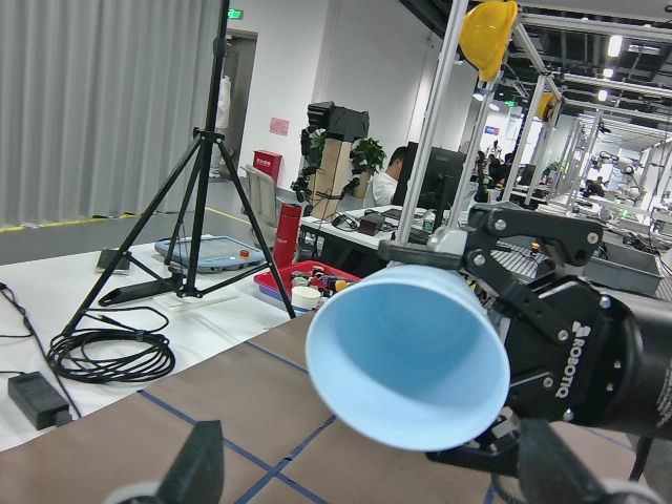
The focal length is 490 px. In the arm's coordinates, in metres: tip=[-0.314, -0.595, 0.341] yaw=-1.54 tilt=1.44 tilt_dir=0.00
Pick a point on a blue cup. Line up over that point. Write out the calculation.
Blue cup: at (406, 357)
Where the gripper would land: below the image
Offset right in the image ~ 0.030 m
Offset up in the image ~ 0.110 m
Image right, in the arm's axes = (cos(yaw), sin(yaw)) = (cos(-1.54), sin(-1.54)) = (0.031, -1.000)
Image up, in the arm's axes = (-sin(yaw), cos(yaw)) = (1.000, 0.031)
Move = offset right * image right + offset up * image up = 0.030 * (0.031, -1.000) + 0.110 * (1.000, 0.031) = (0.111, -0.027) m
New position = tip + move = (-0.314, -0.595) + (0.111, -0.027) = (-0.203, -0.622) m
Distance to move = sqrt(0.111**2 + (-0.027)**2) = 0.114 m
Already lined up (within 0.02 m)? 0.114 >= 0.02, so no
